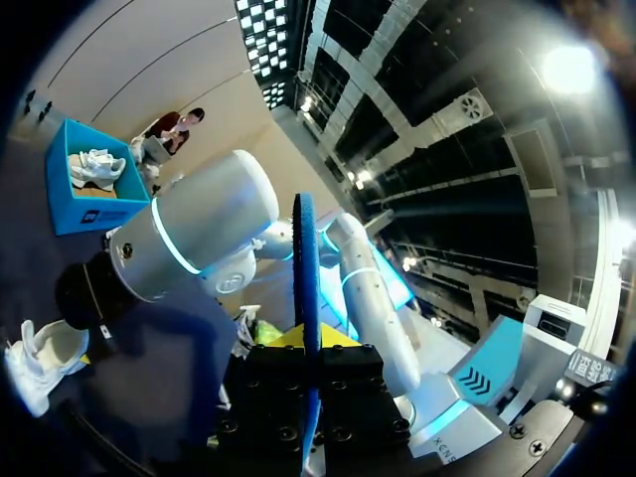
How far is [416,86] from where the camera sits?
10.222ft

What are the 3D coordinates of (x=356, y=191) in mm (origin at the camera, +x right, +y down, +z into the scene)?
(1531, -1991, 7786)

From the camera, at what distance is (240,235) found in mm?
194

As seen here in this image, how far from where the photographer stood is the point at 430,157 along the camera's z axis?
425.1 centimetres

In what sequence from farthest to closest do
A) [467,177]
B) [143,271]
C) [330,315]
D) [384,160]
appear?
[384,160], [467,177], [330,315], [143,271]

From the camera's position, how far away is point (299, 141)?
7.659 metres

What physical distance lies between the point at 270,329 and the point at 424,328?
2.562 m

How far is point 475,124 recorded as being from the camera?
2.663 metres

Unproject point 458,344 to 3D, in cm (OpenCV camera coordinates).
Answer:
(202.0, 143.3, 222.5)

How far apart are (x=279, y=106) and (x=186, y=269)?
30.166 ft

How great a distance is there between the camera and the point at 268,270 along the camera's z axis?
2.196m

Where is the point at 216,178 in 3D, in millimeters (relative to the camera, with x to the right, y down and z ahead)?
(-90, -58, 168)

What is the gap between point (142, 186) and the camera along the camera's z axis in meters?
0.542

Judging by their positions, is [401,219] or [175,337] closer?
[175,337]

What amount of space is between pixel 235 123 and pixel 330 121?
17.202ft

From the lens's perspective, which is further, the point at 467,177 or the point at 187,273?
the point at 467,177

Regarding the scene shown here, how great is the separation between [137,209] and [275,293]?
1760mm

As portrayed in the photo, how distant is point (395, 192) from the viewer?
6307 mm

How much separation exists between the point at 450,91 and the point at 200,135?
425.2 centimetres

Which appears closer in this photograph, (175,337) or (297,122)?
(175,337)

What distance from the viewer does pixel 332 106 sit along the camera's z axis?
5735 mm

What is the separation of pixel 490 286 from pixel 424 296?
10.557 ft

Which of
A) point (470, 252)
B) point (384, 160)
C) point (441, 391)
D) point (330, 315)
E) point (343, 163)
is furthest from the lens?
point (343, 163)
